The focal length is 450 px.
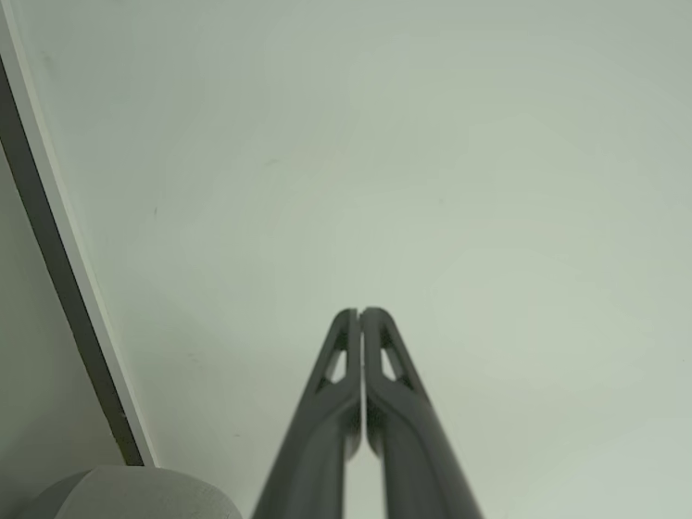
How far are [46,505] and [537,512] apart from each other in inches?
37.04

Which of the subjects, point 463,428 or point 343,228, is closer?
point 343,228

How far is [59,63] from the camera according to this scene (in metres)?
0.57

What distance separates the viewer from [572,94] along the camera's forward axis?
0.57 metres

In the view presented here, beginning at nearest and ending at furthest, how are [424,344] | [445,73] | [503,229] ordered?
[445,73] → [503,229] → [424,344]

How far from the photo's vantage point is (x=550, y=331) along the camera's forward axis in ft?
2.40

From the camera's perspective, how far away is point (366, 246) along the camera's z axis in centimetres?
67.6

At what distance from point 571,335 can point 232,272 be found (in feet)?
1.83

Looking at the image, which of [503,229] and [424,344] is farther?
[424,344]

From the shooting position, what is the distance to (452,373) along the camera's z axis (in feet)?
2.56

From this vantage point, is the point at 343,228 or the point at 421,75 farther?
the point at 343,228

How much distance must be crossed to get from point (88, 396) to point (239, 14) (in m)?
0.70

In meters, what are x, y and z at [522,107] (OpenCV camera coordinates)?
(0.224, -0.193, 0.578)

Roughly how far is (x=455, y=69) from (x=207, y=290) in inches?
19.01

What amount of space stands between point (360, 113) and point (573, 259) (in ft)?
1.25

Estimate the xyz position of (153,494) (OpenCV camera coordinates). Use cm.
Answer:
(-27.6, 33.7, 62.0)

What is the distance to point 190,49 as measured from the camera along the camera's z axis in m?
0.56

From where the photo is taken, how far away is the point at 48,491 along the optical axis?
64.0cm

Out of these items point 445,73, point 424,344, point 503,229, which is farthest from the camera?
point 424,344

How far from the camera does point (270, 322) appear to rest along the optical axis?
745mm

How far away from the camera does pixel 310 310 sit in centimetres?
73.1

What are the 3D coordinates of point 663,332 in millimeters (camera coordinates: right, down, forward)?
(524, 120, 718)

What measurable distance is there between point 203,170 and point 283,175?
0.11 meters
